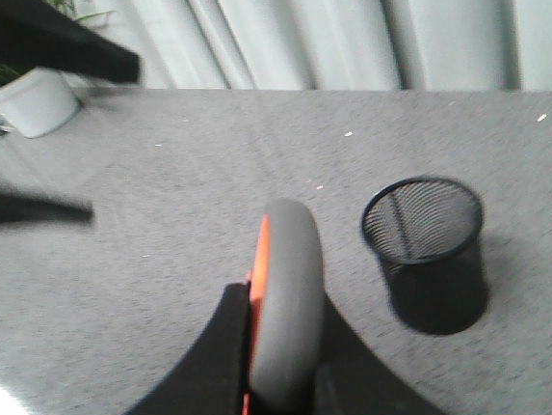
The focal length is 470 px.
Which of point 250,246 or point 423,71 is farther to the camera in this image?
point 423,71

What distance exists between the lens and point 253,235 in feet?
1.823

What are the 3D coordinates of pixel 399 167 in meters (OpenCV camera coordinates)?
(0.144, -0.047, 0.549)

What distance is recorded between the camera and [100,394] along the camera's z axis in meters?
0.468

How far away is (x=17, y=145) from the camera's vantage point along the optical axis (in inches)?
41.93

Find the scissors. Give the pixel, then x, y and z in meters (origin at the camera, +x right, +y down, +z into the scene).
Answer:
(285, 246), at (0.002, 0.007, 0.082)

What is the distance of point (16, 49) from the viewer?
0.611 ft

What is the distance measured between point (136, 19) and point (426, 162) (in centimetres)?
64.0

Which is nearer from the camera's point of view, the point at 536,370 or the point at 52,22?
the point at 52,22

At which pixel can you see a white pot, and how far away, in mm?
[30, 96], 989 mm

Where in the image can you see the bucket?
[430,246]

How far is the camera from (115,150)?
0.859m

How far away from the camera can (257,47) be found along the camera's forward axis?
2.457ft

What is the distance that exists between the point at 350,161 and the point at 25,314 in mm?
450

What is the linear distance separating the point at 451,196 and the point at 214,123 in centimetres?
50.5

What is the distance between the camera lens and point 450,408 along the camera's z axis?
0.345 metres

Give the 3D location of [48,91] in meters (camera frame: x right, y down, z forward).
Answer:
(-0.488, -0.250, 1.011)

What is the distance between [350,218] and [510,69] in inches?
11.00

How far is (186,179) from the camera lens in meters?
0.699

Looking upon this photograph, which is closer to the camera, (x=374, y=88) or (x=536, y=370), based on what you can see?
(x=536, y=370)
